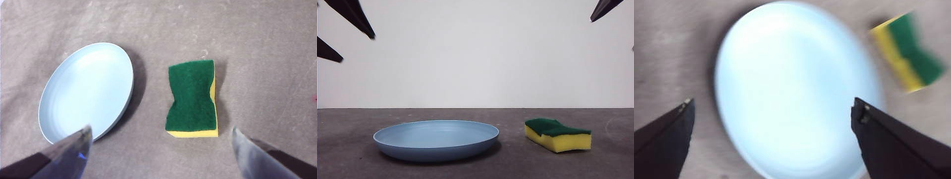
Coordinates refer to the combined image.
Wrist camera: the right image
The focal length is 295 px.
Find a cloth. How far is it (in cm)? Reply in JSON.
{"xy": [909, 50], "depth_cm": 40.9}
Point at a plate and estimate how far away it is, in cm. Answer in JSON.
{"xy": [798, 95], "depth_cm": 33.0}
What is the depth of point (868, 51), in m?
0.42
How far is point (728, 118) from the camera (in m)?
0.28
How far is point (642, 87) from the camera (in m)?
0.26
